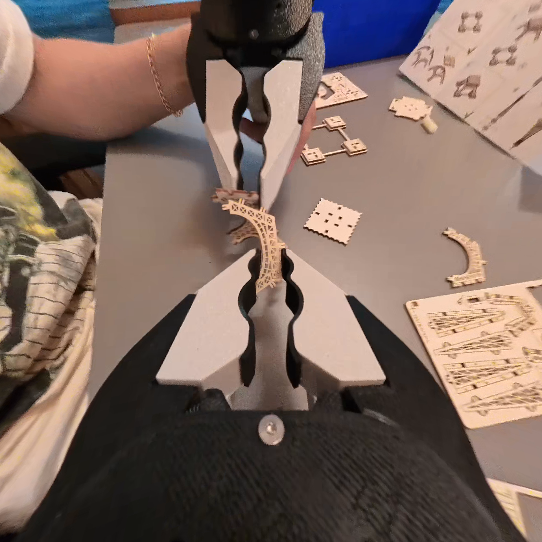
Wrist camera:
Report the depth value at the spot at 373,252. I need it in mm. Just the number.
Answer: 220
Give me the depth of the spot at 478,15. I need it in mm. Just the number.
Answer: 316
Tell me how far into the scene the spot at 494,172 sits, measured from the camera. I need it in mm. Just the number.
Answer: 273
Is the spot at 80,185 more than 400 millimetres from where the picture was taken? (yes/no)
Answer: yes
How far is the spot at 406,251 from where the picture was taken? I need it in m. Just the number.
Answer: 0.220
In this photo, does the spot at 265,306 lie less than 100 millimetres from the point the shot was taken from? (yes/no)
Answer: no
